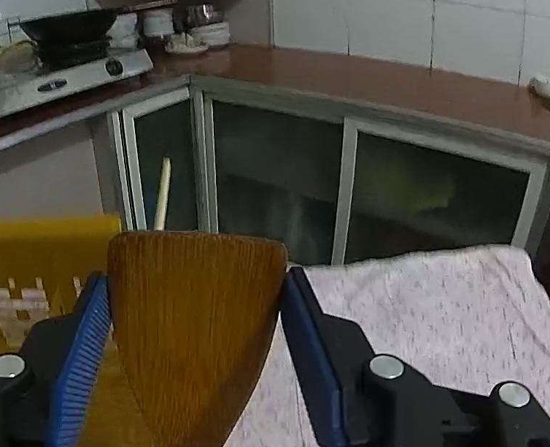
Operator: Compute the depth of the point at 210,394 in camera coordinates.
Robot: 11 centimeters
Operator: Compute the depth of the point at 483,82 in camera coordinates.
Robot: 130 centimeters
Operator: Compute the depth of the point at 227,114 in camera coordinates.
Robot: 135 centimeters
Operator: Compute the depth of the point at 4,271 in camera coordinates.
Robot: 28 centimeters
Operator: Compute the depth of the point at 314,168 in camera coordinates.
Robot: 128 centimeters
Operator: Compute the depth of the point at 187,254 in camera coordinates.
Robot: 11 centimeters
